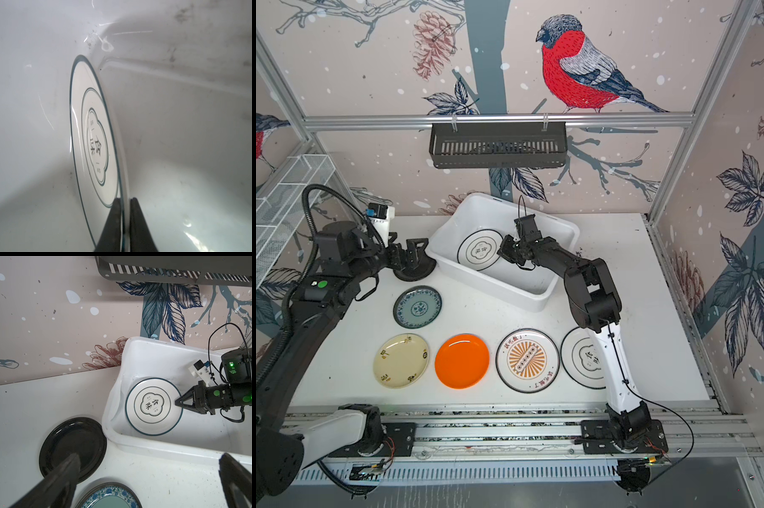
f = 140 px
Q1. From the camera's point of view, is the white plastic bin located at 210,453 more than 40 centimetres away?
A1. no

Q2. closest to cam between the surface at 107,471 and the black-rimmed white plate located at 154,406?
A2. the surface at 107,471

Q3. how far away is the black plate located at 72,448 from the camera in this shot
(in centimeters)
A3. roughly 38.8 centimetres

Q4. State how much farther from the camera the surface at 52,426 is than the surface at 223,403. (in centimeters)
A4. roughly 12.1 centimetres

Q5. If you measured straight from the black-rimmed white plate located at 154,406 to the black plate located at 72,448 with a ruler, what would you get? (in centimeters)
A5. roughly 24.8 centimetres

